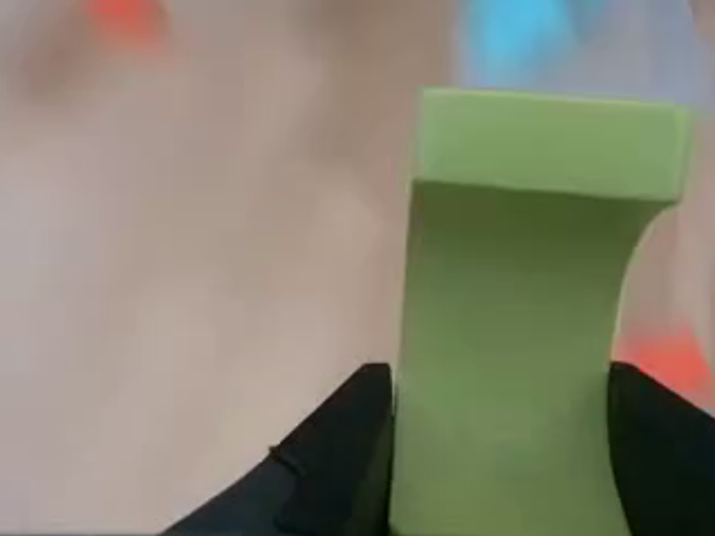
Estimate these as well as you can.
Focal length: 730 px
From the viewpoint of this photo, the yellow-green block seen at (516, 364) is 10.4 cm away.
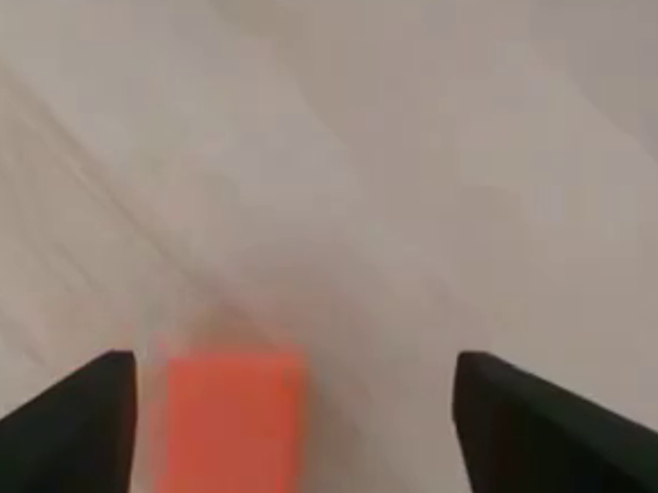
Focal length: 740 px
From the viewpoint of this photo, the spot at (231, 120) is 16.5 cm away.
